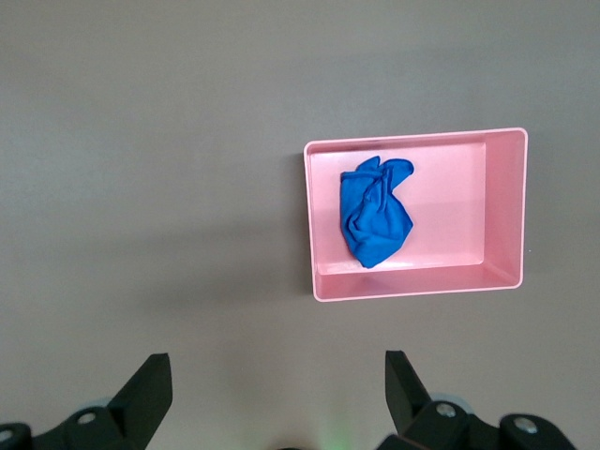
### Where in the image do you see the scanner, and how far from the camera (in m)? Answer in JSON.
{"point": null, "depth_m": null}

### Where in the image can you see the pink bin? Answer in JSON.
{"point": [506, 206]}

